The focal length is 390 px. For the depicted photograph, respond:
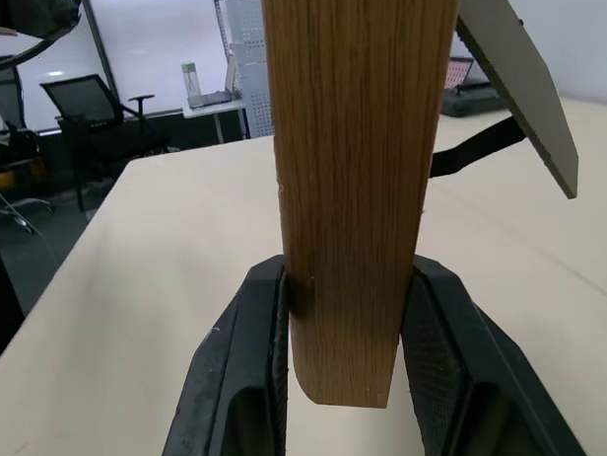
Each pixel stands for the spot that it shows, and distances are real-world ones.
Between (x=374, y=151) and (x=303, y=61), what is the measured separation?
0.02m

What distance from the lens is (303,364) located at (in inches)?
4.03

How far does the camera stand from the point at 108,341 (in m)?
0.26

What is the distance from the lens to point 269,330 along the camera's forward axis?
0.218 ft

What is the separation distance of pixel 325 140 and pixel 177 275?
0.29 metres

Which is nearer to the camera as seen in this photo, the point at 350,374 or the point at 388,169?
the point at 388,169

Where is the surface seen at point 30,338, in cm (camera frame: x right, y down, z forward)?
(-19.7, 7.9, 27.6)

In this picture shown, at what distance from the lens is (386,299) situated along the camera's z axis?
0.08 m

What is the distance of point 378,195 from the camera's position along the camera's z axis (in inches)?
2.85

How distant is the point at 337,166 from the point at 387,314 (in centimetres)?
3.7

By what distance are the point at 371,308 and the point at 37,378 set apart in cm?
24.8

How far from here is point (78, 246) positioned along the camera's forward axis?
414 mm

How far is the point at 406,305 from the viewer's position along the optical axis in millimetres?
86

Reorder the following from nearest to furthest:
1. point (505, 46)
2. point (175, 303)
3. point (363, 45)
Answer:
point (363, 45), point (505, 46), point (175, 303)

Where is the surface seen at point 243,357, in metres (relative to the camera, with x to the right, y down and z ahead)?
(-0.010, 0.021, 0.062)

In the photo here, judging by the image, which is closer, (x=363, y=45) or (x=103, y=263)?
(x=363, y=45)

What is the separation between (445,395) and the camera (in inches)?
2.53
